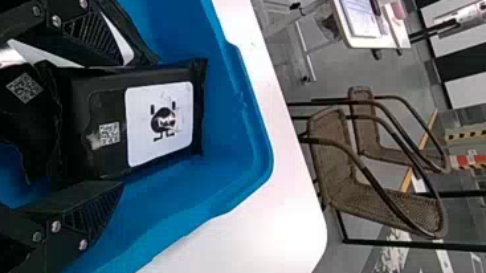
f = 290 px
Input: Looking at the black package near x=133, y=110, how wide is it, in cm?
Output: 6.5 centimetres
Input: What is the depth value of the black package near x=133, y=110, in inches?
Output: 7.5 inches
